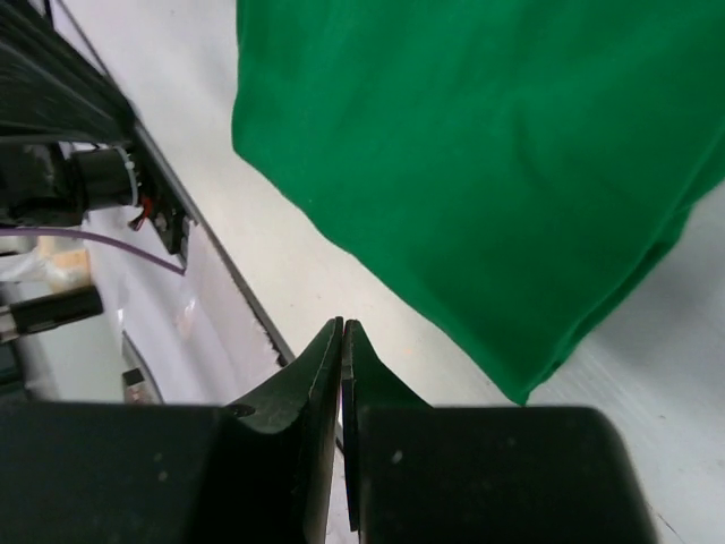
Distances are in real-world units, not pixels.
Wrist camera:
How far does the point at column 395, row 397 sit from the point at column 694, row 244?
around 10.6 cm
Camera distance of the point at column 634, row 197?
around 11.6 cm
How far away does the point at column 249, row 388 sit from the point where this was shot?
around 41.7 cm
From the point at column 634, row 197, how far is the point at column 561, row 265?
around 2.8 cm
